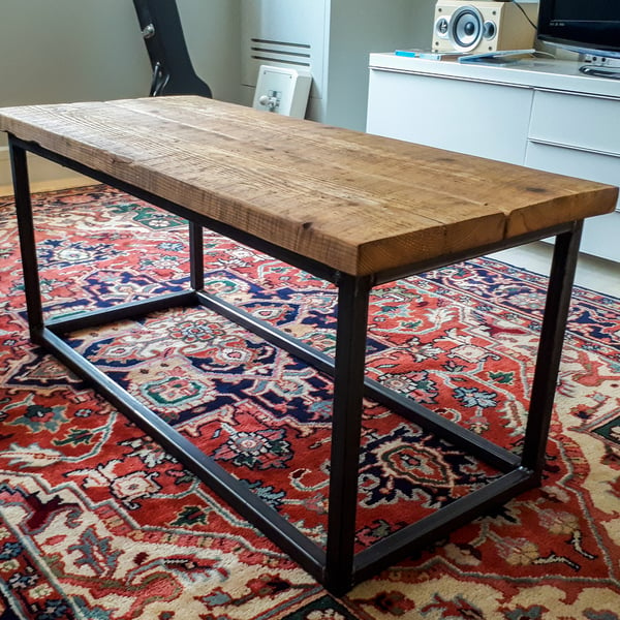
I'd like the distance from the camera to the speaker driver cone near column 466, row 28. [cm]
That's 316.2 centimeters.

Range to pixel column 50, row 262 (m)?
The depth is 2.834 meters.

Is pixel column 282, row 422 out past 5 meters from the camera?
No.

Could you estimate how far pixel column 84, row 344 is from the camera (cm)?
About 242.3 centimeters.

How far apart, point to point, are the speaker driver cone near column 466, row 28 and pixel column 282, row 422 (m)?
~1.464 meters

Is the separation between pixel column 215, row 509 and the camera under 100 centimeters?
No.

